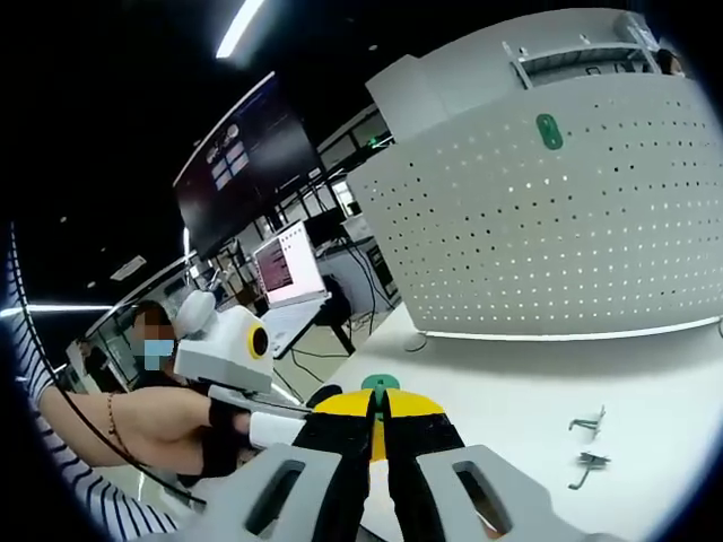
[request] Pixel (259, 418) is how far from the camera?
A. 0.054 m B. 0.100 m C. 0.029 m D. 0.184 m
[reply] B.
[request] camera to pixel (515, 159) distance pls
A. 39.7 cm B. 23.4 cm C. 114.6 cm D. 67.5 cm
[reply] B.
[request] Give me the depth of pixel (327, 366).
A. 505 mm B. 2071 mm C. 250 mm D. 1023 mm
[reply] B.
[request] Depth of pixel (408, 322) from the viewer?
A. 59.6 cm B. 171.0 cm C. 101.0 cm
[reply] A.
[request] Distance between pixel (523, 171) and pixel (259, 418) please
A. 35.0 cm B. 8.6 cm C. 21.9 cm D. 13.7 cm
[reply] A.
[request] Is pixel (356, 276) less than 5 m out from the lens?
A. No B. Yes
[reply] B.
